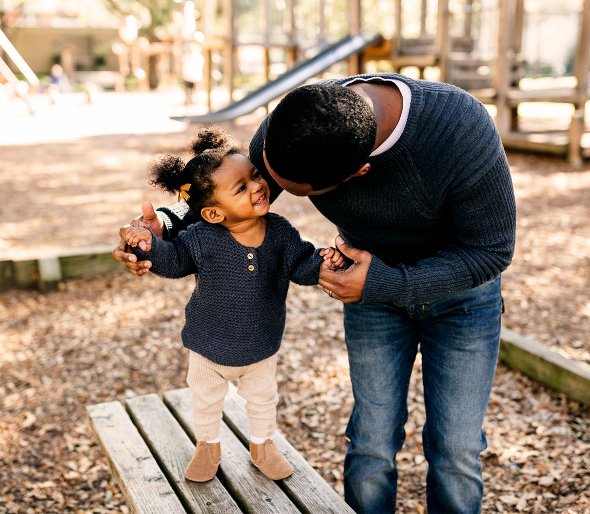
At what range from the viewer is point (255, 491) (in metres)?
2.17

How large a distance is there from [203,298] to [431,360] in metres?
0.82

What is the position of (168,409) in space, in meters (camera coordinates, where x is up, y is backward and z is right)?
(-0.72, -2.82, -0.59)

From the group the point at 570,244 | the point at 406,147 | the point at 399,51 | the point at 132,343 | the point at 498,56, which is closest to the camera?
the point at 406,147

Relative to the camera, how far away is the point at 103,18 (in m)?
42.0

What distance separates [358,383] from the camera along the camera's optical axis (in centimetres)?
215

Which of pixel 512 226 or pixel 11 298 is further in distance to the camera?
pixel 11 298

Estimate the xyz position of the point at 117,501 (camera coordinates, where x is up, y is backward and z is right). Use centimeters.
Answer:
(-109, -267, -79)

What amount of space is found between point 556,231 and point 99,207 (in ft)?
16.6

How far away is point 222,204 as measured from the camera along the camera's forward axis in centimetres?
195

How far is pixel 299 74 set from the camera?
1175cm

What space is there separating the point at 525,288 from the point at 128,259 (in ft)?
11.7

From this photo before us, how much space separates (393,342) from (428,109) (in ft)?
2.64

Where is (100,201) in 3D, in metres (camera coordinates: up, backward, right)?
(0.68, -7.37, -2.39)

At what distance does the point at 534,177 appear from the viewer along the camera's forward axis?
8.12 meters

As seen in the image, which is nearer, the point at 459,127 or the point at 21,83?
the point at 459,127

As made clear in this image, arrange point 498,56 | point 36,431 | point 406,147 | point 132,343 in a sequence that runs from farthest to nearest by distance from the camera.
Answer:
1. point 498,56
2. point 132,343
3. point 36,431
4. point 406,147

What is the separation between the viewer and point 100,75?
1217 inches

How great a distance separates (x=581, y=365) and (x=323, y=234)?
3193 mm

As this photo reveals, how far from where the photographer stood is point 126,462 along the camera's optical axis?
2324mm

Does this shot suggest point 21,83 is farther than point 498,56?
Yes

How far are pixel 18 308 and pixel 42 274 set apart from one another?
329mm

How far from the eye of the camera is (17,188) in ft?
26.1
